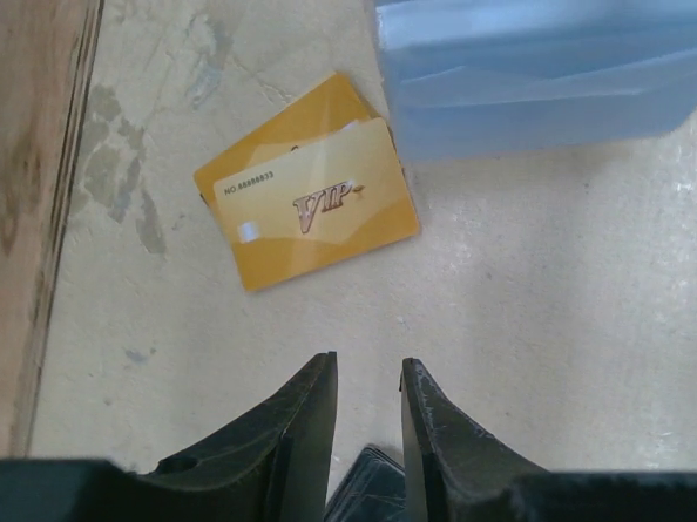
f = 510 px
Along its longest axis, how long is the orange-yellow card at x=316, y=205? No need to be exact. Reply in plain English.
End to end, the orange-yellow card at x=316, y=205 spans about 86 millimeters.
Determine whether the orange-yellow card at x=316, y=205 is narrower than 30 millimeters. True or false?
false
